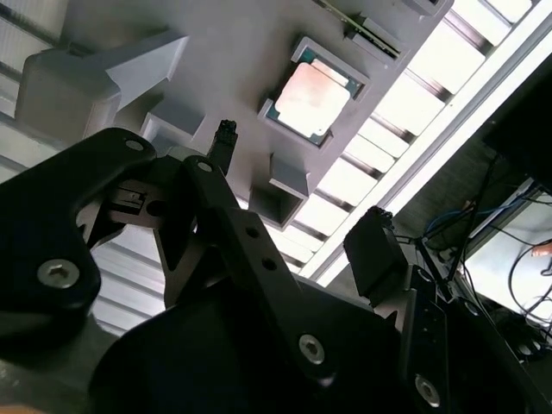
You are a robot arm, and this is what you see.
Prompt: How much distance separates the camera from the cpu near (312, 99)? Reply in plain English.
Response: Depth: 240 mm.

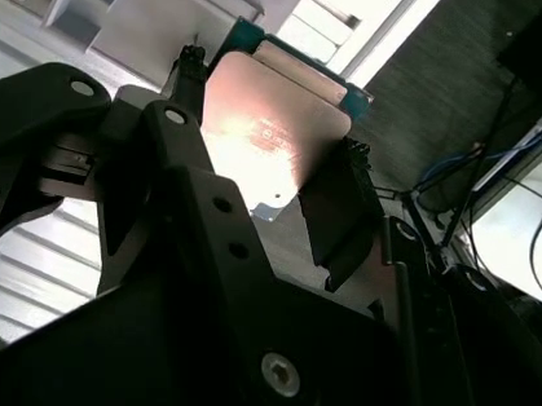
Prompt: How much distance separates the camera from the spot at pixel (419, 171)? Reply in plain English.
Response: Depth: 1492 mm.

